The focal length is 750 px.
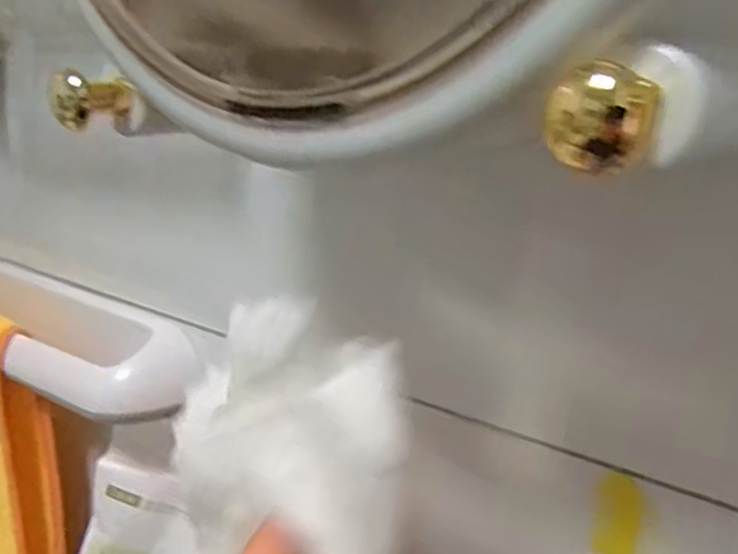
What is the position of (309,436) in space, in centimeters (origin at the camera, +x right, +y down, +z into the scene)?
(-1.5, 4.1, 19.3)

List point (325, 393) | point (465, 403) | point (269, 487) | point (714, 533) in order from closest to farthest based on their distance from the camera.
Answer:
1. point (269, 487)
2. point (325, 393)
3. point (714, 533)
4. point (465, 403)

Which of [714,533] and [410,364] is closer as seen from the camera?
[714,533]

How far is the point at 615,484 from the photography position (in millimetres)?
303

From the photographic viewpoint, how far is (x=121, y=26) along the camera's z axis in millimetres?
204

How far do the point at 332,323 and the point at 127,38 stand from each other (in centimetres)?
20.5

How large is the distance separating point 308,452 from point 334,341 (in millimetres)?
193

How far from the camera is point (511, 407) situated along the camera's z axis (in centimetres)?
32.2

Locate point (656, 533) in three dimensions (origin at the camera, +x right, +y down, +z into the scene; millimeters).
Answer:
(113, 101, 294)

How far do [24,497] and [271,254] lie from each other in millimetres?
288

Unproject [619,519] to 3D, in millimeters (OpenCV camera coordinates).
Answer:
(101, 98, 302)

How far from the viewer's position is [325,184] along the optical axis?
14.33 inches

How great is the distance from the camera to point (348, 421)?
0.668ft

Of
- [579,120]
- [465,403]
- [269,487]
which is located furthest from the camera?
[465,403]

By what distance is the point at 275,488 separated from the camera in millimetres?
182

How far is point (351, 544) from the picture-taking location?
19.4cm

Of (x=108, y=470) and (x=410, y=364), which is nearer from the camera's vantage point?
(x=410, y=364)

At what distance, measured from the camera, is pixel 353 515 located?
196 millimetres

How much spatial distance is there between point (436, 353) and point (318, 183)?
10.3cm

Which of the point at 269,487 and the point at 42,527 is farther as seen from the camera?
the point at 42,527

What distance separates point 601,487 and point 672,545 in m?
0.033

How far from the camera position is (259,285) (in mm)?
396
